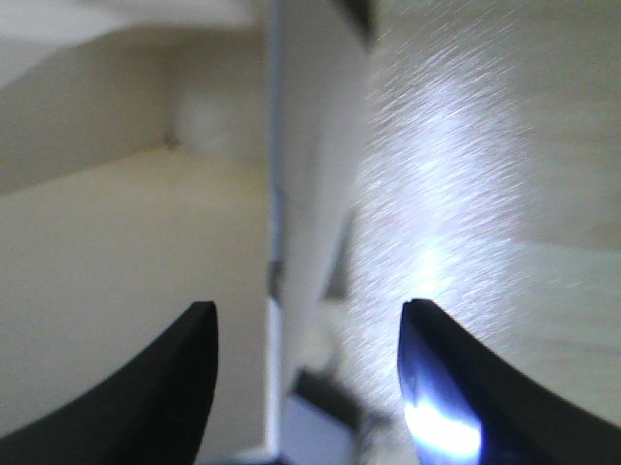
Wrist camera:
1. In this image, is the point at 441,408 over 0.08m away from the camera?
Options: Yes | No
Yes
2. What distance separates the point at 302,102 from the camera?
Options: 0.800m | 0.394m | 1.625m | 3.302m
0.394m
3. is the point at 566,397 behind the point at 190,387 depth-wise
Options: Yes | No
Yes
4. Give the depth of the point at 430,309 relative to the camera.
Options: 0.252m | 0.072m | 0.166m | 0.109m
0.109m
5. Which sits in front relative to the camera, the point at 517,406 or the point at 519,182?
Options: the point at 519,182 | the point at 517,406
the point at 517,406
6. What's the spatial distance between the point at 302,102 and the point at 190,387?
Options: 0.692m | 0.335m
0.335m
